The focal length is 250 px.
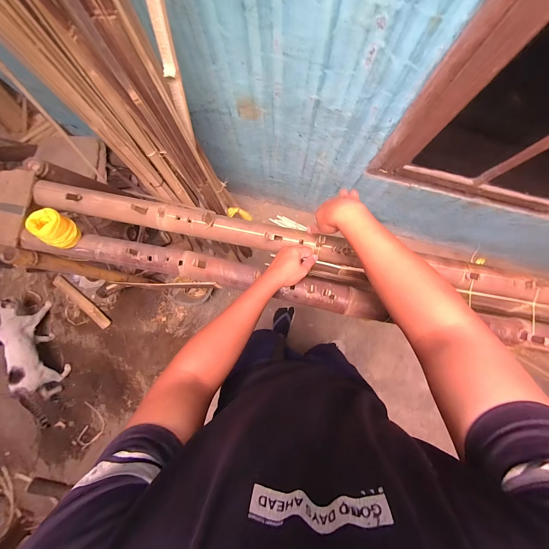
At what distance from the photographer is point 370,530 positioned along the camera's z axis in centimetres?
17.2

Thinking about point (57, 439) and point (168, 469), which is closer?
point (168, 469)

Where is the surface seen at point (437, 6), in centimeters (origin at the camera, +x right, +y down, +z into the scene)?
(25.7, -42.2, 38.8)

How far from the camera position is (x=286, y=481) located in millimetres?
209

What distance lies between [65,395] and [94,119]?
4.938ft

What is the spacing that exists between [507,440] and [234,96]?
88.2 cm

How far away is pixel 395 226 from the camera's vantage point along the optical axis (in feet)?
4.40

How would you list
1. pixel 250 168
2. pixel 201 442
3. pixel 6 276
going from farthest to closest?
1. pixel 6 276
2. pixel 250 168
3. pixel 201 442

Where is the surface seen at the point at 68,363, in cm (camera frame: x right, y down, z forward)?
(-116.9, 50.7, 139.4)

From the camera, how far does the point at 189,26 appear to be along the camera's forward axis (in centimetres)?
53.6

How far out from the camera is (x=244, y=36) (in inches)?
20.70

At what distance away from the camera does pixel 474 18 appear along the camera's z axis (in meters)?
0.39

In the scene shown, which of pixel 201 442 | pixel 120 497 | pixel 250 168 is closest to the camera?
pixel 120 497

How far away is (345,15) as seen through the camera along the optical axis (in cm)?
43.3

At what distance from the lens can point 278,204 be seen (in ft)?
4.90

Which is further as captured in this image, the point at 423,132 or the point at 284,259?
the point at 423,132

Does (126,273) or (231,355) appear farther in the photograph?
(126,273)

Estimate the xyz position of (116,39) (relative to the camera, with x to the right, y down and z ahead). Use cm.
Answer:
(-25.4, -37.7, 39.5)

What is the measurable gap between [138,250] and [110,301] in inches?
44.29

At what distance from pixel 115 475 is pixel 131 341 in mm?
1459

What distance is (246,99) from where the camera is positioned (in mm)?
703

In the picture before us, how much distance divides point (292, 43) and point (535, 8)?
0.39 meters

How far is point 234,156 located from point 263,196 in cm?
41.8
